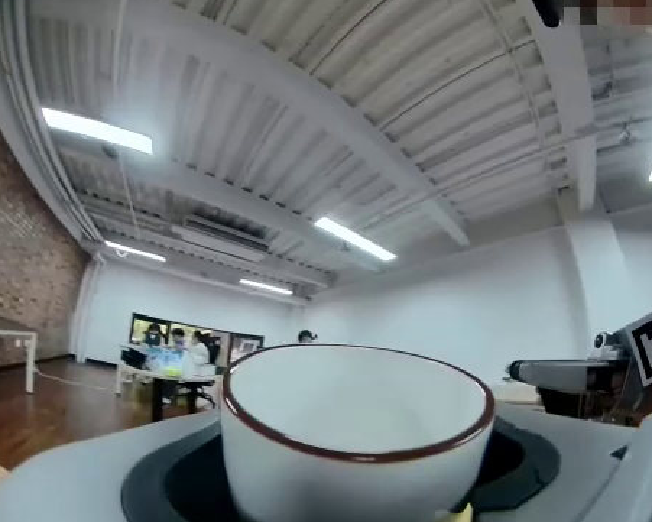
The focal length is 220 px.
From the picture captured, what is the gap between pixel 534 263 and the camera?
77.15 inches

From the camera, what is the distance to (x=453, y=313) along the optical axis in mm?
2659

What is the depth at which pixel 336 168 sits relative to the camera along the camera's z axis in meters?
2.29

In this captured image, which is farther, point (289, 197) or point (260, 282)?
point (260, 282)

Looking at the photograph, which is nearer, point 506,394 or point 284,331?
point 506,394

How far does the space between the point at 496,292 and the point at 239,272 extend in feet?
16.27

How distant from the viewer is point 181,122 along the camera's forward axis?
1.82 m

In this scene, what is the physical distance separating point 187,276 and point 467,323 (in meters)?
5.34

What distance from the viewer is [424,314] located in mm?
3021

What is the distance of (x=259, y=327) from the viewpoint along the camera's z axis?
526.8cm

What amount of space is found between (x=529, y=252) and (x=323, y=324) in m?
4.29

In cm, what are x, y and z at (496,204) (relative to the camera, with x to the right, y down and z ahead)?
(209.6, -78.4, 226.4)

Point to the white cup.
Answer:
(356, 466)

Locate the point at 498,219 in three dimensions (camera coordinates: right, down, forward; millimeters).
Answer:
(2255, -638, 2411)

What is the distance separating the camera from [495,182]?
197.8 cm

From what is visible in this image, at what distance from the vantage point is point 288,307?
5710mm

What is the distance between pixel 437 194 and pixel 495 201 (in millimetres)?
1125

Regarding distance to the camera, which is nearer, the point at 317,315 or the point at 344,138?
the point at 344,138
